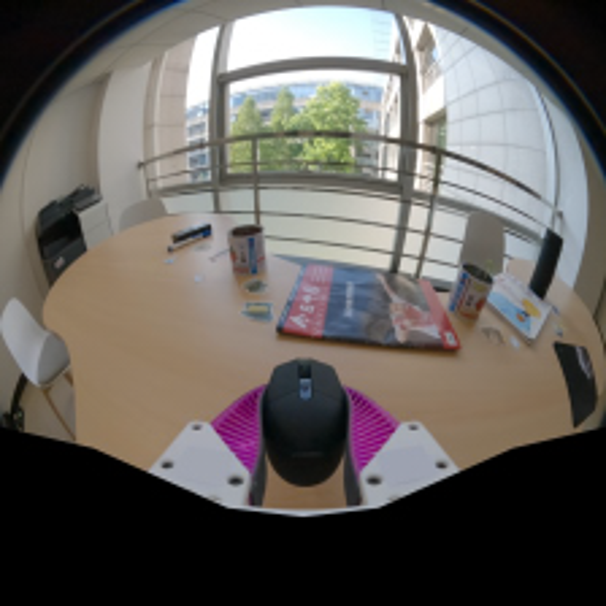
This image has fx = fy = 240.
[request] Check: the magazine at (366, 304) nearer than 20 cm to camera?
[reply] nope
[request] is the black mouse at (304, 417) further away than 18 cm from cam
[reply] nope
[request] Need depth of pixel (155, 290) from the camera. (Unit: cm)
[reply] about 42.5 cm
